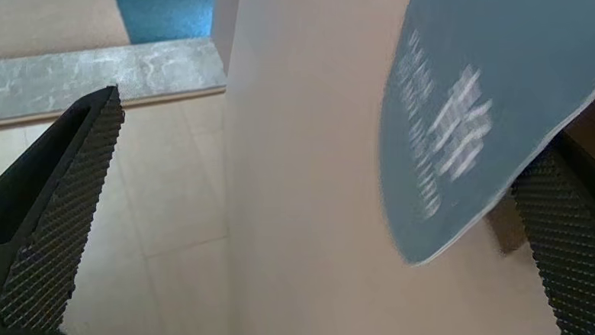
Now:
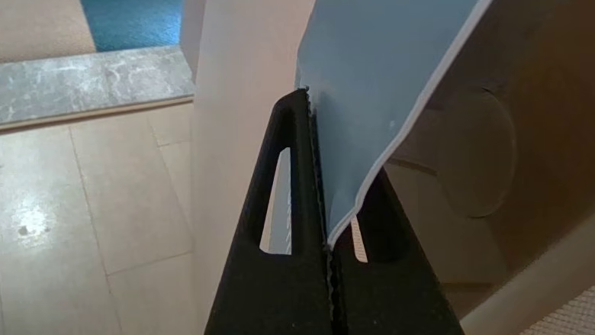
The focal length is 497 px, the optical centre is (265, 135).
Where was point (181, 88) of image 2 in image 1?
[212, 79]
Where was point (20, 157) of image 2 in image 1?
hidden
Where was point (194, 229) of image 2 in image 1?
[228, 215]
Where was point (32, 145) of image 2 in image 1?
hidden
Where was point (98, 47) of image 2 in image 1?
[131, 40]
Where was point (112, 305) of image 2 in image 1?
[151, 286]
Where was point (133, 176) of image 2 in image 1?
[169, 164]
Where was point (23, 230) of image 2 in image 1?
hidden
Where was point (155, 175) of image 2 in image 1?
[189, 163]
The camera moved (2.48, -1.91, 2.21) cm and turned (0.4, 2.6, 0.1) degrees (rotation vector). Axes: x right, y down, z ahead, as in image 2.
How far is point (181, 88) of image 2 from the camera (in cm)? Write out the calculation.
In image 1: (212, 79)
Lens distortion: small
Without the rotation = (212, 79) rotated by (-0.4, -2.6, -0.1) degrees = (189, 82)
Disparity in x = 189 - 181 = 8 px, too small to triangulate
Depth ≈ 146.1 cm
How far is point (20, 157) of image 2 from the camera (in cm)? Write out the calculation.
In image 1: hidden, so can't triangulate
Depth ≈ 122.9 cm
